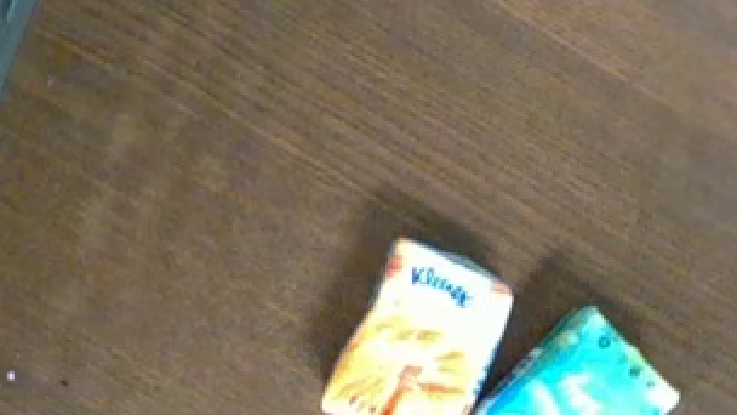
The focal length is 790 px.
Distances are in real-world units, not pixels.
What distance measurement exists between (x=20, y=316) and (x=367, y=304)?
14.2cm

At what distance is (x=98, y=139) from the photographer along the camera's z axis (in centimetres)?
32.6

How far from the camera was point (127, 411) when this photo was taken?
315mm

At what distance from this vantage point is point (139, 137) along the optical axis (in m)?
0.328

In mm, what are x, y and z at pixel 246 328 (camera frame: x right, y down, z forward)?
(-51, 51, 324)

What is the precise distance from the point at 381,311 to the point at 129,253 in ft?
0.351

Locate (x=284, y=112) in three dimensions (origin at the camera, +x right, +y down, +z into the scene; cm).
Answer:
(-3.5, -3.9, 33.4)

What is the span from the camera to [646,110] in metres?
0.350

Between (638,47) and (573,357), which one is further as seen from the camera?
(638,47)

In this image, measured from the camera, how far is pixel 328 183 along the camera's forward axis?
1.093 feet

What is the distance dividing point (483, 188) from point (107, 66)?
0.165m

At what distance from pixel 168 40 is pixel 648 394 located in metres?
0.241

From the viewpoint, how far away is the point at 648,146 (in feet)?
1.144

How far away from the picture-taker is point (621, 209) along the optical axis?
345mm

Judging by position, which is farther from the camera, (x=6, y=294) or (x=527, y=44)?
(x=527, y=44)

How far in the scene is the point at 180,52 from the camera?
1.092 feet

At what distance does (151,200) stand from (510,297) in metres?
0.152

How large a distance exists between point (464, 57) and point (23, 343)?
8.63 inches

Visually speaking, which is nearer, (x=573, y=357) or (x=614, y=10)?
(x=573, y=357)

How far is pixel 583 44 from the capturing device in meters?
0.350

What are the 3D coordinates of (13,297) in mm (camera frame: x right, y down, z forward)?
(-145, 37, 316)
